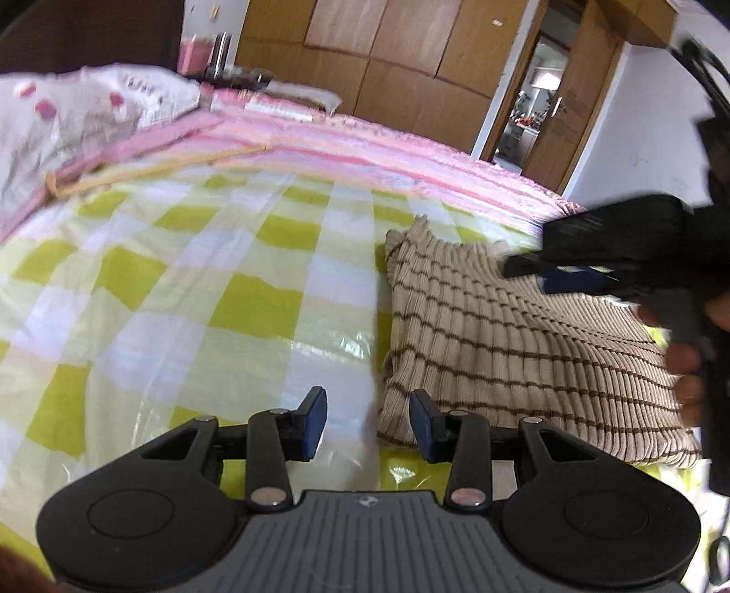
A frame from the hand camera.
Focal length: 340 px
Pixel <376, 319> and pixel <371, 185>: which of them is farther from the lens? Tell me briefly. Probably pixel <371, 185>.
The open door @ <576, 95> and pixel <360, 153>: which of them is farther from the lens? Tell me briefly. Probably the open door @ <576, 95>.
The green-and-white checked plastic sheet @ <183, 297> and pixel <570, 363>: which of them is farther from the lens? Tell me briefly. Probably pixel <570, 363>.
